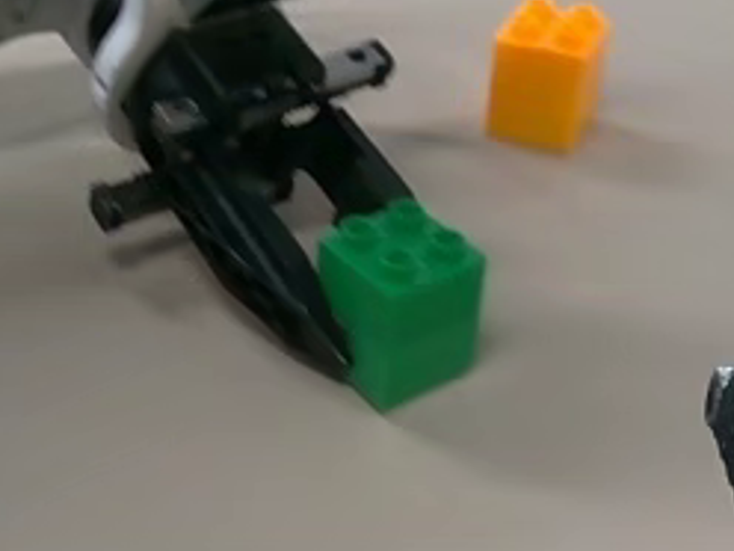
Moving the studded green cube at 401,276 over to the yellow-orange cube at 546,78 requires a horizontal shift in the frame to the right.
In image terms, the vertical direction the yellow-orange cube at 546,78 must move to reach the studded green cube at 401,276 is down.
